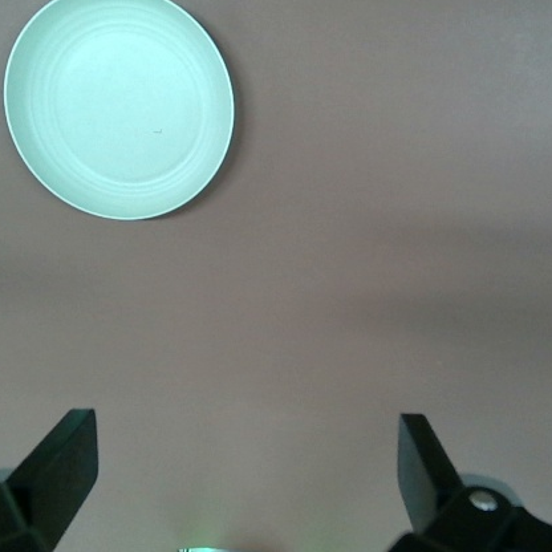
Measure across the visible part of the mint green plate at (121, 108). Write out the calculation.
Actual size ≈ 22.7 cm
Opposite edges: (4, 102), (232, 102)
Size in pixels = 232 - 4 = 228 px
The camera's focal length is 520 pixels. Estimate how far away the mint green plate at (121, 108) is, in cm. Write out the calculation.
Depth = focal length × actual size / size in pixels = 520 × 22.7 / 228 = 51.8 cm
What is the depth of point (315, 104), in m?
0.53
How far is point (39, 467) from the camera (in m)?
0.12
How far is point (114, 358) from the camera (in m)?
0.60
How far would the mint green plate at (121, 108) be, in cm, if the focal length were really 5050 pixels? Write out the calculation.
Depth = focal length × actual size / size in pixels = 5050 × 22.7 / 228 = 502.8 cm
